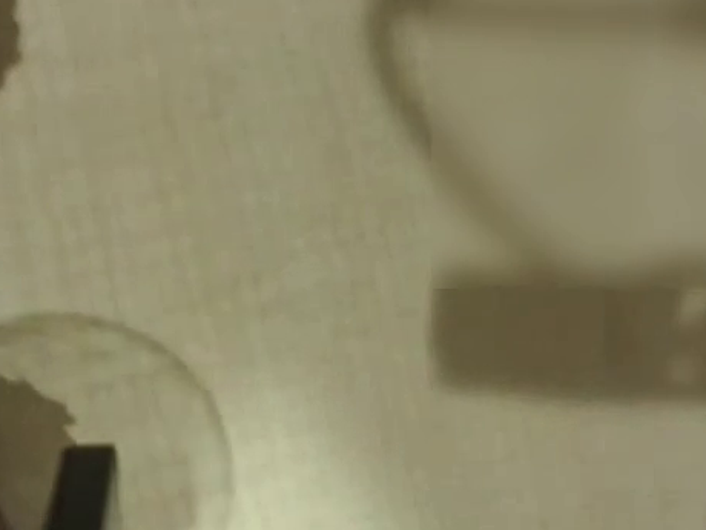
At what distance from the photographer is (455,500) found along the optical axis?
12.08 inches

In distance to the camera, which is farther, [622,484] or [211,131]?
[622,484]

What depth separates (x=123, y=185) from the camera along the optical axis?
0.892 feet

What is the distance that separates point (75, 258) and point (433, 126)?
9.5 cm

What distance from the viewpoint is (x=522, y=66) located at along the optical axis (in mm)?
293

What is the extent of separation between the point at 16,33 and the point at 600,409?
0.18 metres

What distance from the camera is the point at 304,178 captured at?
28.3 cm

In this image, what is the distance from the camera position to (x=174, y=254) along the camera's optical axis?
10.93 inches

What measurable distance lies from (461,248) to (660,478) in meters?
0.09

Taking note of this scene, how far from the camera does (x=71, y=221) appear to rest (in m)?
0.27

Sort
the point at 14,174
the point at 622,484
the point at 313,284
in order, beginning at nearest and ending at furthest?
the point at 14,174, the point at 313,284, the point at 622,484

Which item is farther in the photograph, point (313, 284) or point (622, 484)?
point (622, 484)

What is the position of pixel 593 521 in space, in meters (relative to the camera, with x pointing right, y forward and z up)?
(0.066, 0.318, -0.072)

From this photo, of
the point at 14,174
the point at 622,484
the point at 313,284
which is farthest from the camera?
the point at 622,484

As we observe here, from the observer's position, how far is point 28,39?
261 mm

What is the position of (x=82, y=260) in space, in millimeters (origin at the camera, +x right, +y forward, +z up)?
(-66, 272, 1)

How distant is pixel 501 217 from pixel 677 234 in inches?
1.92

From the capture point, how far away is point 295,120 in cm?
28.0

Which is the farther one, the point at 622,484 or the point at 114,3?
the point at 622,484

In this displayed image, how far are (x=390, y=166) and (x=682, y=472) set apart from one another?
121 mm

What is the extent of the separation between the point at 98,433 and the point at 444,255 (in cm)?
10.0

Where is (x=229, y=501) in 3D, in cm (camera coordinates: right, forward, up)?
(-3.3, 29.1, -6.2)

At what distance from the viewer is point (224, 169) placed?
0.28 meters
